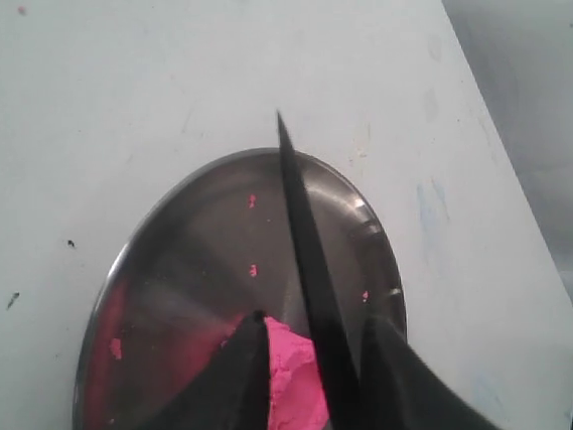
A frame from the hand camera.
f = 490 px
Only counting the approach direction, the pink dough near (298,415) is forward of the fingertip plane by 12.0 cm.
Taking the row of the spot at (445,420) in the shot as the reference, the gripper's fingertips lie above it.
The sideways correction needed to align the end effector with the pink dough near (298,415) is 0.8 cm to the left.
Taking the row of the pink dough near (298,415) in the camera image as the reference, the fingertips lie above it.
